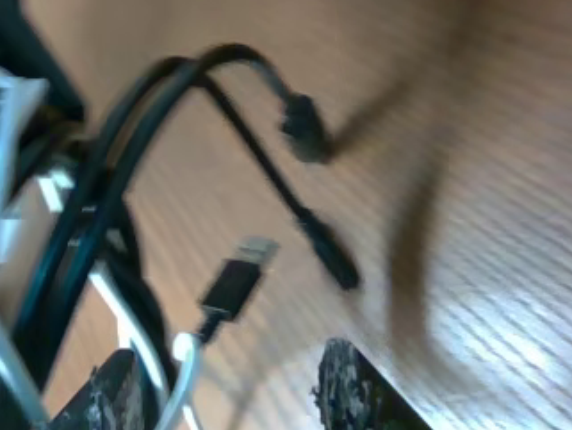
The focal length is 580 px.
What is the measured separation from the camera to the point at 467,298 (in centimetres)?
17.8

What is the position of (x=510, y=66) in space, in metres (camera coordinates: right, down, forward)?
(0.064, -0.043, 0.174)

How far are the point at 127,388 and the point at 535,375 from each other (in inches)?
4.67

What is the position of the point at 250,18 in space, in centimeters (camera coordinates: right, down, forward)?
(-1.6, -8.8, 25.8)

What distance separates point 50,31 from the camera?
0.425 meters

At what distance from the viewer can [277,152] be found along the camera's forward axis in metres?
0.239

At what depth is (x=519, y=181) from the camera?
170 millimetres

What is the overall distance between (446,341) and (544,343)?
2.8 cm

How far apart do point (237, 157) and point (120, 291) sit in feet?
0.426

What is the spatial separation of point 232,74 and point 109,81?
123 millimetres

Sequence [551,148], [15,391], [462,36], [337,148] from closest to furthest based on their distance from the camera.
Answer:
[15,391], [551,148], [462,36], [337,148]

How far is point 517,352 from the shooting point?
0.168m

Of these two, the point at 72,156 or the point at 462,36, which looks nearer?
the point at 72,156

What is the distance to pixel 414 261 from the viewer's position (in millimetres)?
191

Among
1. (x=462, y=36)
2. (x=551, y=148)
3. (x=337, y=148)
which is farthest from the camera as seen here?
(x=337, y=148)

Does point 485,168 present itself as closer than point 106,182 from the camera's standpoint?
No

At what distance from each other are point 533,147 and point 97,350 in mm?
263

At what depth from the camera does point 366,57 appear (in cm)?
21.1

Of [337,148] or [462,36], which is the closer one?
[462,36]

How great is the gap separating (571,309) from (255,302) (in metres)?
0.119

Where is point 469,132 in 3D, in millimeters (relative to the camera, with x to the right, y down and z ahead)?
(55, -25, 181)

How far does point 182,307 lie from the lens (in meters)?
0.276

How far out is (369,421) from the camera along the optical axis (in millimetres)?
73
